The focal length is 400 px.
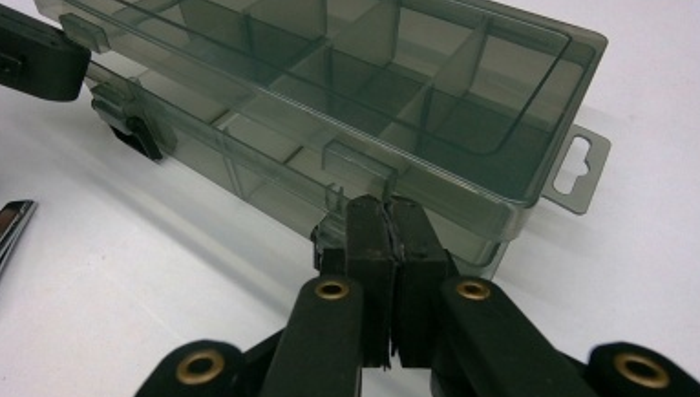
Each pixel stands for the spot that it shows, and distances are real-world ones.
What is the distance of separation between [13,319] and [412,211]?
0.476 ft

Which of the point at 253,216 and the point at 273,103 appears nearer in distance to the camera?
the point at 273,103

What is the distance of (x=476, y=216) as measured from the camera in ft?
0.311

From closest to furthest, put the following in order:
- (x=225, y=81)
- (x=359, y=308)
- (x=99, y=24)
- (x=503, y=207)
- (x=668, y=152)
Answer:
(x=359, y=308) < (x=503, y=207) < (x=225, y=81) < (x=99, y=24) < (x=668, y=152)

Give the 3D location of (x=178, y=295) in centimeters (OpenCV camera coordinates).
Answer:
(-6.2, 3.5, 14.3)

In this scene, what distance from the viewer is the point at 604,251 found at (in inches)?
6.20

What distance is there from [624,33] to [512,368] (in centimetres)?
29.0

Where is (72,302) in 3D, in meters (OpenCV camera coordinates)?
(-0.100, 0.037, 0.140)

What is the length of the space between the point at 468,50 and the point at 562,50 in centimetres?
3.9

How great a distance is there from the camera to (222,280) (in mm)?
147

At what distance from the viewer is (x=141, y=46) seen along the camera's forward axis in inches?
5.80

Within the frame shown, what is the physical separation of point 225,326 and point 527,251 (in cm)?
11.7

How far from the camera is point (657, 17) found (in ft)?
0.886

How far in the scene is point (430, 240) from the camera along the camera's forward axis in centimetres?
7.7

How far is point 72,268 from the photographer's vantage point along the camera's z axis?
0.149m

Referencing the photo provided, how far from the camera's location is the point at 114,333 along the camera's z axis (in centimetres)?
13.4

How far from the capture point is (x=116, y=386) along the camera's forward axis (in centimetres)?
12.3

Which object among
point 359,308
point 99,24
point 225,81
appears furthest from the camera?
point 99,24

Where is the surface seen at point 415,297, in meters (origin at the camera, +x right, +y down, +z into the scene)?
(0.012, 0.018, 0.072)

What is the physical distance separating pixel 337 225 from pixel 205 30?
15.6 centimetres

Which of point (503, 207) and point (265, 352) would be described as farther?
point (503, 207)

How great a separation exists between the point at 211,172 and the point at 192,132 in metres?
0.027
